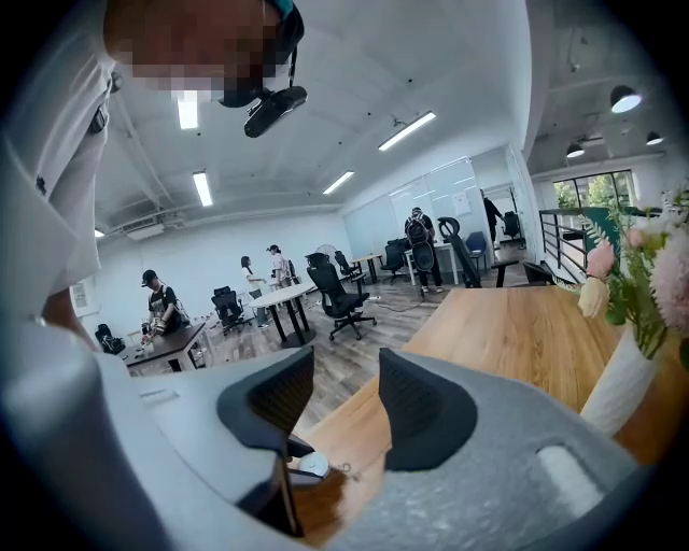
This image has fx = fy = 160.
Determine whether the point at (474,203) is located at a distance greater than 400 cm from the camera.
no
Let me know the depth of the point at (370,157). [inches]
Around 160.4 in.
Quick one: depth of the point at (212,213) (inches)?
It's about 134.2 in away.
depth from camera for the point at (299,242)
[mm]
4920 mm.
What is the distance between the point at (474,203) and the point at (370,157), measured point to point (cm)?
I'd say 299.8 cm.
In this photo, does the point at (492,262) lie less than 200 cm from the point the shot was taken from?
no
